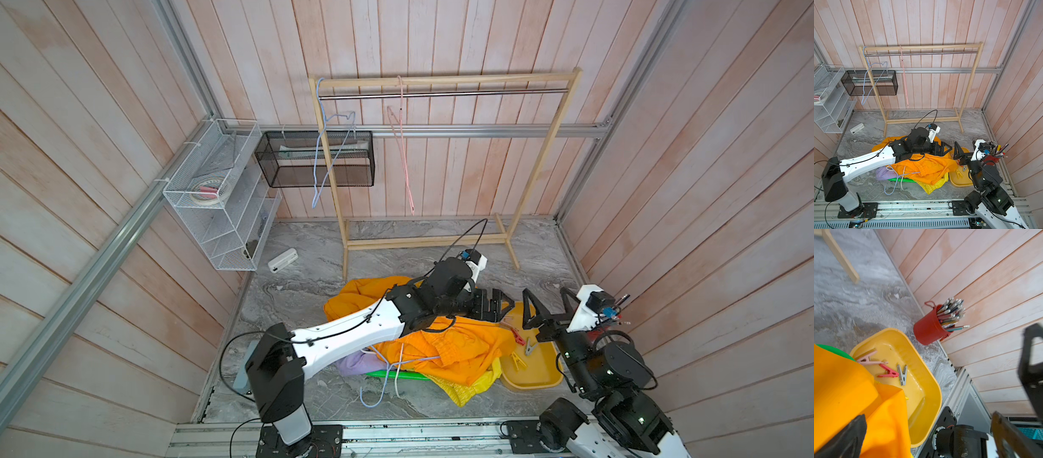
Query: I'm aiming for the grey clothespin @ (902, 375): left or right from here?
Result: left
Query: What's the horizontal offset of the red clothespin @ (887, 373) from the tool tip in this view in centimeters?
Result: 10 to the left
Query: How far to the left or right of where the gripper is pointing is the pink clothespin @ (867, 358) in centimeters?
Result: 14 to the left
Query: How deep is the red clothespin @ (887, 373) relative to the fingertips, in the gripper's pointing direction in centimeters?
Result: 20
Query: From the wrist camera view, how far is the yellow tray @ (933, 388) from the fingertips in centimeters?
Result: 28
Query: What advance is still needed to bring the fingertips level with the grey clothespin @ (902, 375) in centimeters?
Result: 22
